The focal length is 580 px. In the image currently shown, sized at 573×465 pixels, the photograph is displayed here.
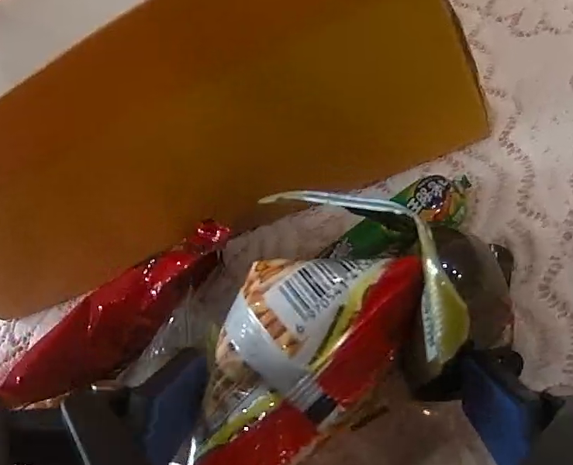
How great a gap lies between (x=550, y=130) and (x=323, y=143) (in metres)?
0.091

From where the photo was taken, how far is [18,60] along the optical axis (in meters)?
0.399

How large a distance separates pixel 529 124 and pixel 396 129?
0.057 m

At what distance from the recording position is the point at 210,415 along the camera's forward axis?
124mm

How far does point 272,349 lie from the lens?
0.398 feet

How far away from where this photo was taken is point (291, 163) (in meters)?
0.227

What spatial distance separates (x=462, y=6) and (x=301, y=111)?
133mm

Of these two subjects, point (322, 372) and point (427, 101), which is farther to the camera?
point (427, 101)

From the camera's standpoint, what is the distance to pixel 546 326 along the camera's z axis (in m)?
0.174

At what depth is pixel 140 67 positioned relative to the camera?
0.187 metres

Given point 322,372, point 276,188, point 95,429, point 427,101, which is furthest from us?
point 276,188

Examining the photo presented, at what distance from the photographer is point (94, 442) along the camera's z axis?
7.8 centimetres

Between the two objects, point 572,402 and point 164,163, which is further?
point 164,163

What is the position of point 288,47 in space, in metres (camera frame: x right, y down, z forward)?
(0.000, -0.061, 0.185)

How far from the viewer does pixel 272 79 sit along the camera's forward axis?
0.637ft

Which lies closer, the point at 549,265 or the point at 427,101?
the point at 549,265

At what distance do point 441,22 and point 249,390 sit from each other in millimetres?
132

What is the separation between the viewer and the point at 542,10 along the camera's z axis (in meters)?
0.248

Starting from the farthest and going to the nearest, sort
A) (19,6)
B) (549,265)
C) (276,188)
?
(19,6) > (276,188) > (549,265)

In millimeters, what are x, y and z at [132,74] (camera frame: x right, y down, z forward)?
(-53, -53, 189)

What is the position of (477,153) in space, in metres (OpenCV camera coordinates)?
(0.076, -0.032, 0.223)

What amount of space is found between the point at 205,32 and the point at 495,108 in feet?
0.415

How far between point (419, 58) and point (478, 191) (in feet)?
0.188
